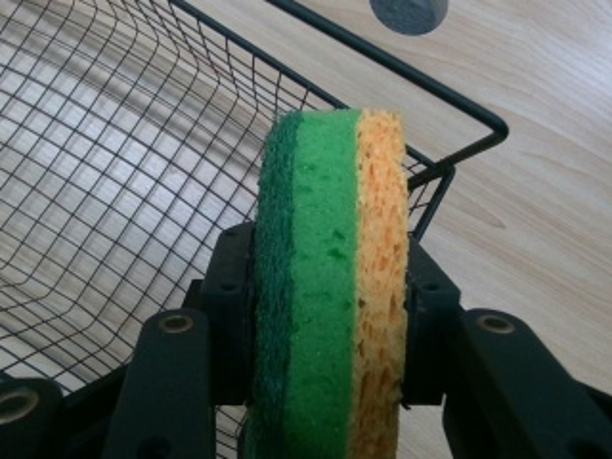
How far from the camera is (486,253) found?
24.2 centimetres

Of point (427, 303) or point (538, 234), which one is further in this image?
point (538, 234)

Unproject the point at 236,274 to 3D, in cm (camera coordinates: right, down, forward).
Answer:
(-1.4, 0.9, 8.0)

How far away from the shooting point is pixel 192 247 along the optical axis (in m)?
0.216

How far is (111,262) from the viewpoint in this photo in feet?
0.683

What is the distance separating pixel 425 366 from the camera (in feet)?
0.261

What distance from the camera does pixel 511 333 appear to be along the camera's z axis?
71 millimetres

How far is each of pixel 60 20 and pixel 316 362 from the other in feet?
0.823

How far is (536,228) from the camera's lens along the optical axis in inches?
9.81

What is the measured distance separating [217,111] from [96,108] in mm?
65

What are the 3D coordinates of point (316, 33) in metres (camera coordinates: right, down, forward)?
(0.006, -0.116, 0.246)

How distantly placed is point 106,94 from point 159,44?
40 millimetres

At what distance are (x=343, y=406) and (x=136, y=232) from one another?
0.175 m

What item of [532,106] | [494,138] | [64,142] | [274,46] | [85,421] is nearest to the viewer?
[85,421]

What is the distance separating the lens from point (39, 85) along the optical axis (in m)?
0.216

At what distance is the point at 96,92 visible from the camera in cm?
22.0

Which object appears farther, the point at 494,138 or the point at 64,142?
the point at 64,142

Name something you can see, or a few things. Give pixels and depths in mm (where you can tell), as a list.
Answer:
- sponge (331, 287): 69 mm
- black wire basket (109, 192)
